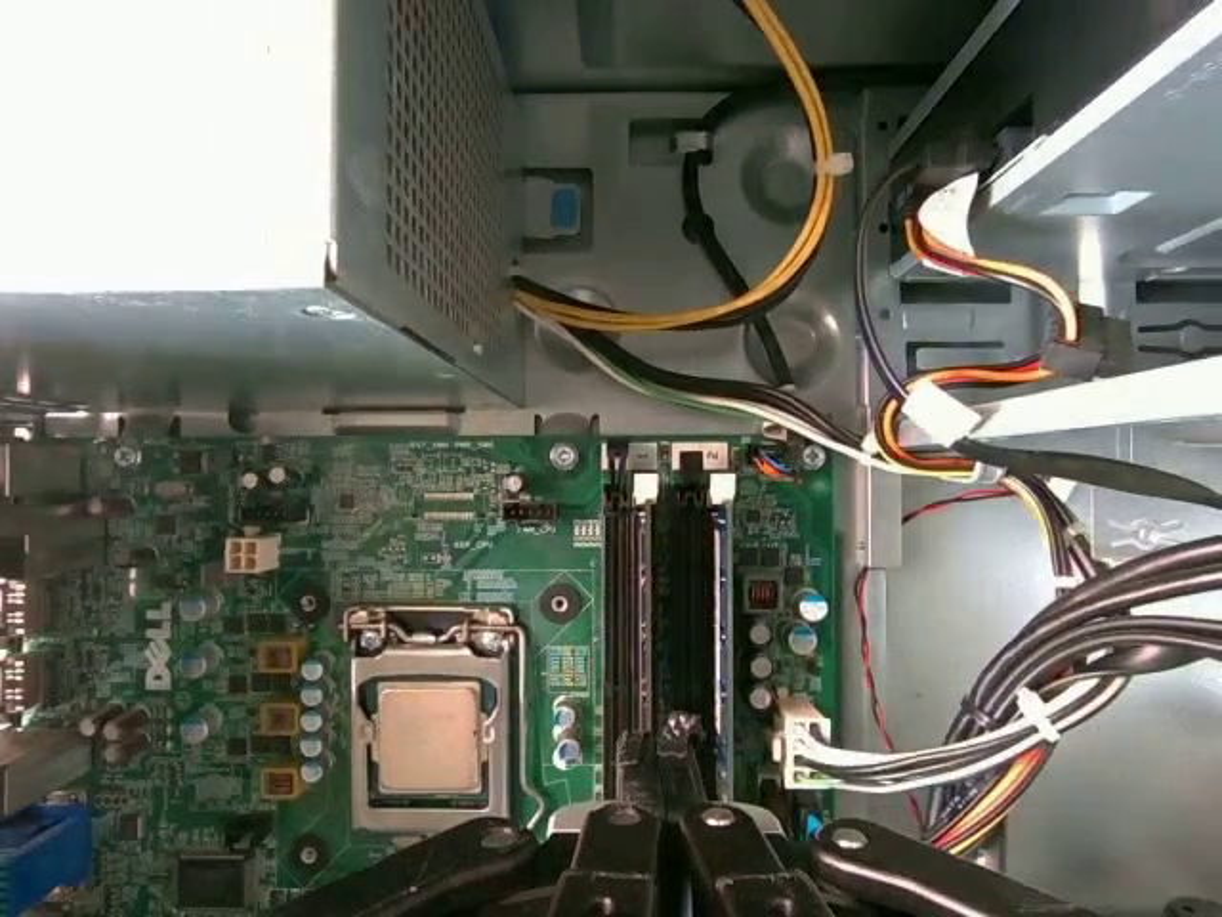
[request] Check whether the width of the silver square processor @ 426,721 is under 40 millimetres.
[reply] yes
